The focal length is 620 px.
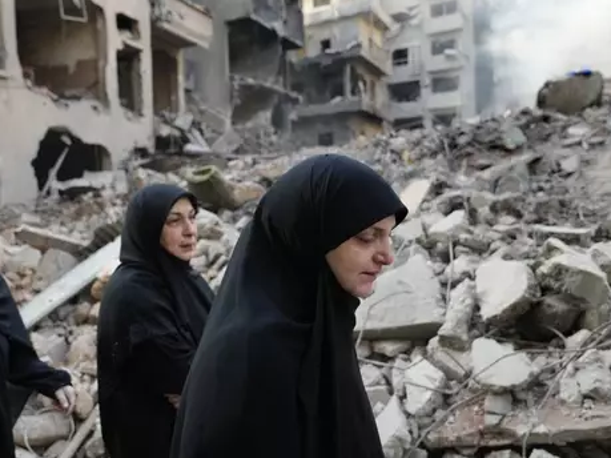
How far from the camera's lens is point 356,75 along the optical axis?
91.2ft

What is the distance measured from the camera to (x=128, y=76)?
14.4m

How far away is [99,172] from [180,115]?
160 inches

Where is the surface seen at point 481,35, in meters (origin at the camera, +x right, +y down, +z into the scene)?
(9.45, -10.47, 34.76)

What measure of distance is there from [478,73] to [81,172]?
27.4m

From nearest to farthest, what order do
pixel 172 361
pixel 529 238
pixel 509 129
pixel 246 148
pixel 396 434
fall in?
pixel 172 361 < pixel 396 434 < pixel 529 238 < pixel 509 129 < pixel 246 148

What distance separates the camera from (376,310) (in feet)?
11.7

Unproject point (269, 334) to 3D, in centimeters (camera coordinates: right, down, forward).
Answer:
(-7, 21, 124)

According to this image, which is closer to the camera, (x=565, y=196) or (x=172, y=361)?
(x=172, y=361)

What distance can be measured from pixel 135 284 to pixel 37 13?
13.0m

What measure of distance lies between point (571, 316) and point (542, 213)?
293 centimetres

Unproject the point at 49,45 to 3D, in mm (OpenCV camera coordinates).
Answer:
(-5551, -3979, 13240)

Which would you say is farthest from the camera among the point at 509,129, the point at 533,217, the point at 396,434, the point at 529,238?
the point at 509,129

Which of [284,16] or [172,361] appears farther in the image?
[284,16]

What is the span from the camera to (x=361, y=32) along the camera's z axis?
28.9 metres

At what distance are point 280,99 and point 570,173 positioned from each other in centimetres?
1556

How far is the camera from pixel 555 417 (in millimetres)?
2706

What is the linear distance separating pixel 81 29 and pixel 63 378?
12.3 meters

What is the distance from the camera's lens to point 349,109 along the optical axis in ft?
86.2

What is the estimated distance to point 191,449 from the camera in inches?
47.9

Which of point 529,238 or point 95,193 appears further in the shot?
point 95,193

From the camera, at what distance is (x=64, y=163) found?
1341 cm

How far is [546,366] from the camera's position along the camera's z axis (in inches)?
116
